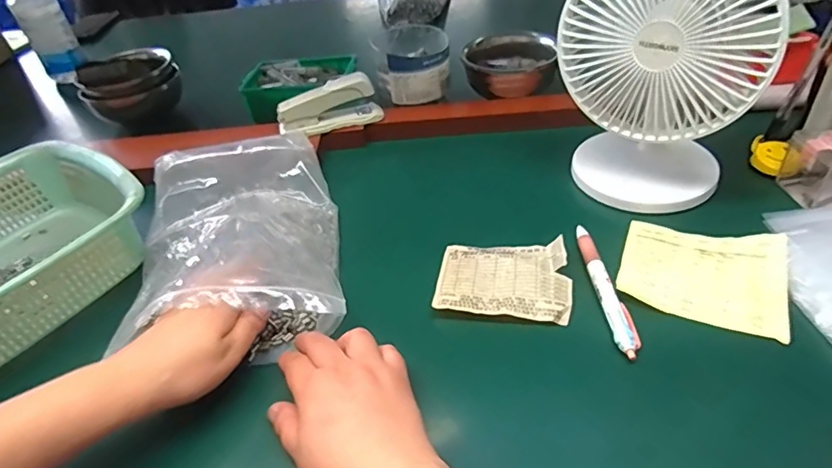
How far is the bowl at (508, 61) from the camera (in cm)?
68.2
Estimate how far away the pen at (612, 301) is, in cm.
41.8
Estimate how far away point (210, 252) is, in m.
0.43
